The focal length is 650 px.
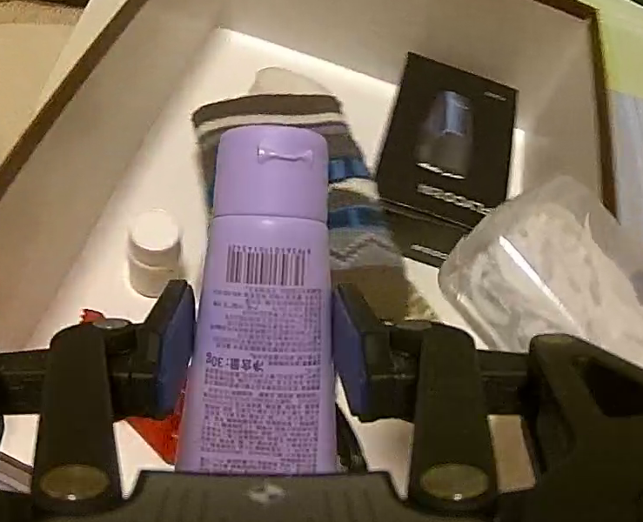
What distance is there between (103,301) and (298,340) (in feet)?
0.703

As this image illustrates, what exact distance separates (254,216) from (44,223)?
16.1cm

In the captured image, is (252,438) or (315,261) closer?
(252,438)

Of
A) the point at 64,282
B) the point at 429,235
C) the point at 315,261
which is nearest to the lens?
the point at 315,261

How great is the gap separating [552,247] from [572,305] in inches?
0.70

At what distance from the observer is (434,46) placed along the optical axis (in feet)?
1.340

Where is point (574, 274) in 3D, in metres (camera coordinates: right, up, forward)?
(0.071, -0.006, 0.172)

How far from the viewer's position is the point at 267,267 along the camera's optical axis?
5.74 inches

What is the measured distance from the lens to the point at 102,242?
1.115 ft

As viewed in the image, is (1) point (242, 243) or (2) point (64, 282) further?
(2) point (64, 282)

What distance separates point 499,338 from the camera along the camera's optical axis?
167 mm

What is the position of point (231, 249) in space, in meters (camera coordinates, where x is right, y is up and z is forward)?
(-0.020, 0.003, 0.148)

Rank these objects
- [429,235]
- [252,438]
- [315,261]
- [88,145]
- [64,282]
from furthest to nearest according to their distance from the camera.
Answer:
[429,235] → [64,282] → [88,145] → [315,261] → [252,438]

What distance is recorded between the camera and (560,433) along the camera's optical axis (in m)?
0.075

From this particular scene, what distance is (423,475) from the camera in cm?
6.9

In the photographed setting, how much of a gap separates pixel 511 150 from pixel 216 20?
0.225 m

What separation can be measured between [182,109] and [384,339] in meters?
0.319

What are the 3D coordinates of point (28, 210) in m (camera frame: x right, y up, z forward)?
(-0.120, 0.018, 0.247)

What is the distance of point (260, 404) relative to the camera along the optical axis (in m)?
0.133

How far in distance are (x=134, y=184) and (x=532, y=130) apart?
0.889 ft

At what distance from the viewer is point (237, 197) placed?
15.1 cm

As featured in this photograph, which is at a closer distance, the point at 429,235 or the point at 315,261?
the point at 315,261

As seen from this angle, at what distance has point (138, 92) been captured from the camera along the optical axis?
0.335 m
